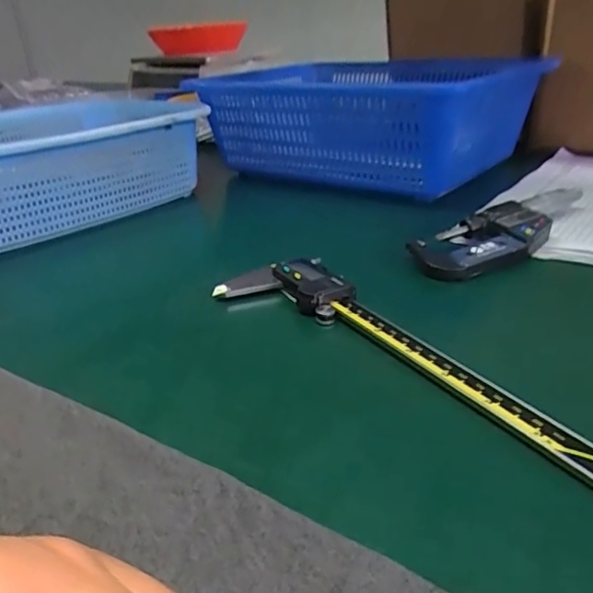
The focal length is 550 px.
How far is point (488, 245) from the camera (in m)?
0.379
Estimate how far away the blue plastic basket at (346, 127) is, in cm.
60.4
